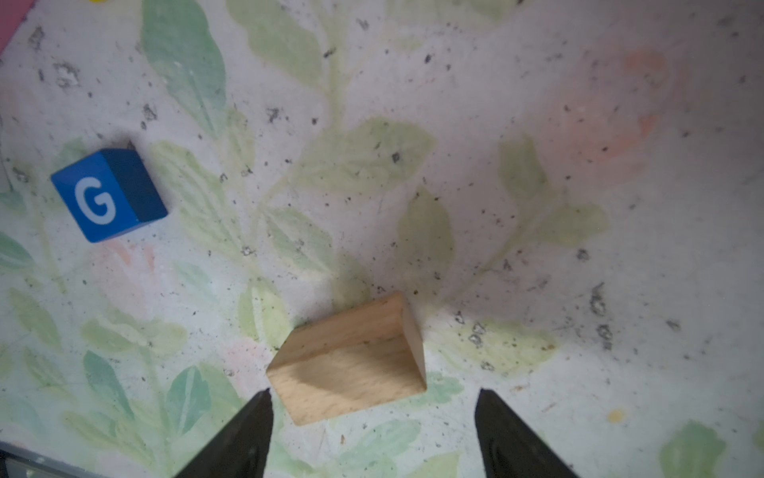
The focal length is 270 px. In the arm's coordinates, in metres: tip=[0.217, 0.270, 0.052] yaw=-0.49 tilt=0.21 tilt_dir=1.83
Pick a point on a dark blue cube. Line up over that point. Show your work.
Dark blue cube: at (107, 190)
Spot straight below the gripper: (375, 381)
Gap right in the picture ≈ -0.112 m
Gap up in the picture ≈ 0.066 m
Picture right, in the arm's axes = (cos(yaw), sin(yaw)) = (cos(-0.49), sin(-0.49)) = (0.882, -0.471)
Picture up, in the arm's axes = (-sin(yaw), cos(yaw)) = (0.471, 0.882)
Move = gap right * picture right + gap up * picture up = -0.112 * (0.882, -0.471) + 0.066 * (0.471, 0.882) = (-0.068, 0.111) m
New position = tip + move = (0.217, 0.270) + (-0.068, 0.111) = (0.149, 0.381) m
Length of the move = sqrt((-0.068)^2 + 0.111^2) = 0.130 m
Lined up before the move (within 0.02 m)? 0.130 >= 0.02, so no
